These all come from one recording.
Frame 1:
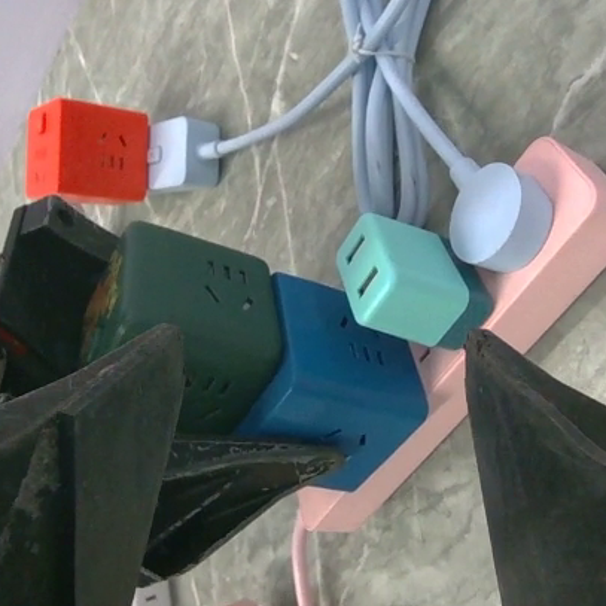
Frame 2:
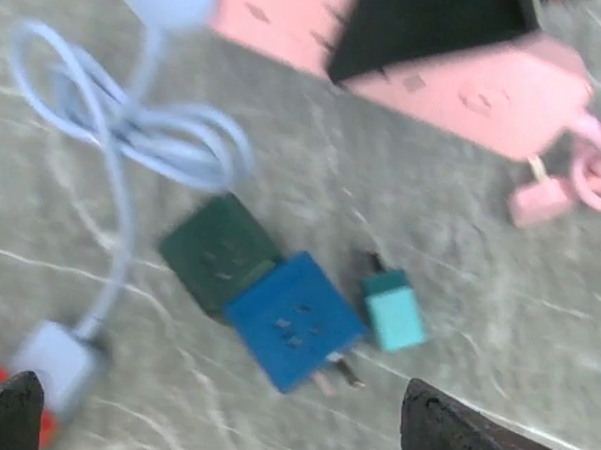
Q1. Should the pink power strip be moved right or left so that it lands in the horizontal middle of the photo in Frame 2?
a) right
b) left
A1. b

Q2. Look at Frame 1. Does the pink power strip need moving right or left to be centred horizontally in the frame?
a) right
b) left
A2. b

